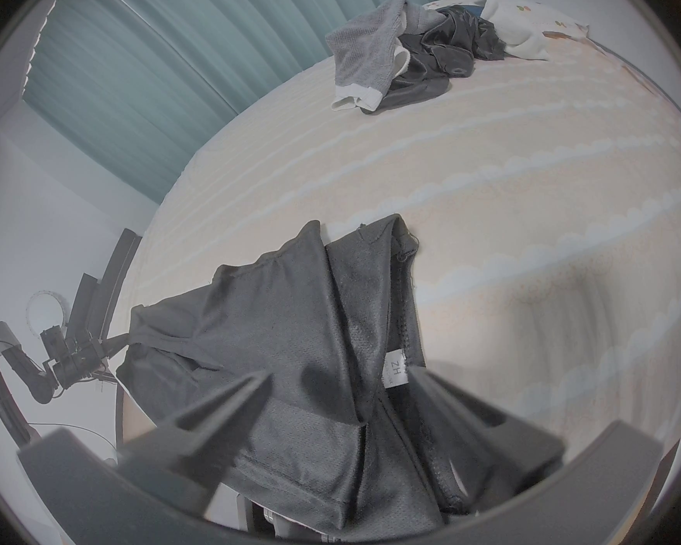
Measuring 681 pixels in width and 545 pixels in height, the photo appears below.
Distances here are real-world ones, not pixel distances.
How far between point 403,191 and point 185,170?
1.405 m

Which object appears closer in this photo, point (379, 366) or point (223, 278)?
point (379, 366)

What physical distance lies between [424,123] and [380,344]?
9.11 inches

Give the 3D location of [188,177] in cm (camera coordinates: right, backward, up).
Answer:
(-69.9, -73.1, 43.7)

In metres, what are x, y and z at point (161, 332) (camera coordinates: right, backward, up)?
(-0.260, -0.223, -0.087)

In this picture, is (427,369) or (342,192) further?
(342,192)

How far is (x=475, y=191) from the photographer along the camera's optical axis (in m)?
0.130

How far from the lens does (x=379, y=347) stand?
105 millimetres

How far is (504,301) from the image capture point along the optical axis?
0.316ft

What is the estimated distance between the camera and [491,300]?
0.100 m

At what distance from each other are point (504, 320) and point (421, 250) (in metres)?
0.069

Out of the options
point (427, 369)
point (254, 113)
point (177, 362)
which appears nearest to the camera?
point (427, 369)

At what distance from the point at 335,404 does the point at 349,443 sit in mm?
26

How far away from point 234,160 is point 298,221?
397 millimetres

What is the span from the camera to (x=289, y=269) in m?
0.170

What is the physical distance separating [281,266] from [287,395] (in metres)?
0.107

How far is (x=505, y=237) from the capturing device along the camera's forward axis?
0.109 metres

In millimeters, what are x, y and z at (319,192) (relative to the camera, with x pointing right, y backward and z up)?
(-23, -209, 86)

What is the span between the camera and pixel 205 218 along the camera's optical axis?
0.352 m

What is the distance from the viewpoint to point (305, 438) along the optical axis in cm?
10.1

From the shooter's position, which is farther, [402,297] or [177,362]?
[177,362]

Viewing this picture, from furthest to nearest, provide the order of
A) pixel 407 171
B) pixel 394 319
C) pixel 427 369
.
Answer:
pixel 407 171 → pixel 394 319 → pixel 427 369

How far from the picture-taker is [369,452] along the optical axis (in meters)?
0.085
